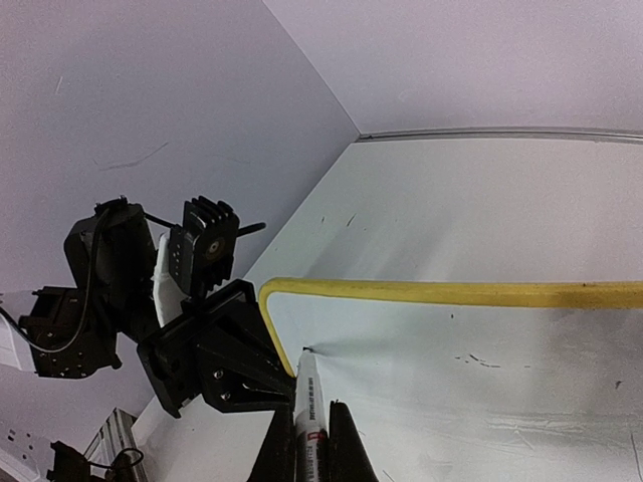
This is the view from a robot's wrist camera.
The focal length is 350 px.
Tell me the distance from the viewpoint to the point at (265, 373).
19.0 centimetres.
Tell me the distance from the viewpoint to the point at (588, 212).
28.0 centimetres.
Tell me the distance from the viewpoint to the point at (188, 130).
53.3 centimetres.
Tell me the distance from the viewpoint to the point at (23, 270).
40.6 centimetres.
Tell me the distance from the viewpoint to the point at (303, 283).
14.4 centimetres.
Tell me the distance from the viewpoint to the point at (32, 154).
39.0 centimetres.
